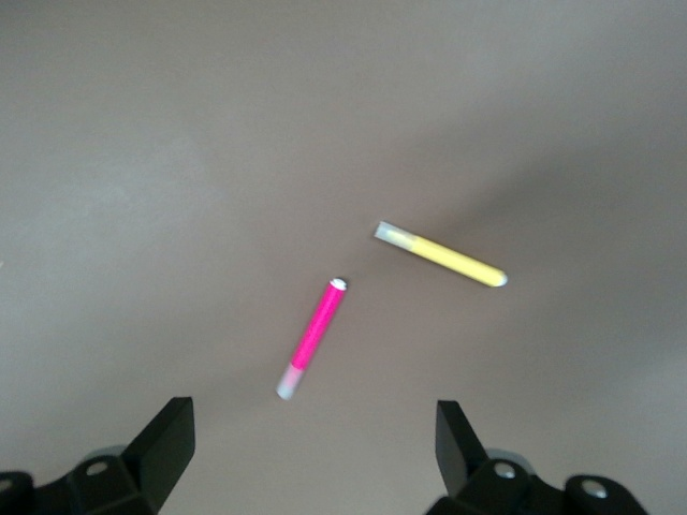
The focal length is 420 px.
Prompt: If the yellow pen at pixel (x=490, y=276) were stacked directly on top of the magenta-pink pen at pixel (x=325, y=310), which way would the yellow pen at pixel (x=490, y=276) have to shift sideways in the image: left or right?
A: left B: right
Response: A

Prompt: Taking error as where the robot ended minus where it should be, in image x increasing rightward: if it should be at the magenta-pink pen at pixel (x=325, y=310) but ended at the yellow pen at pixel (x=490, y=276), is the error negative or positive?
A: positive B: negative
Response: A

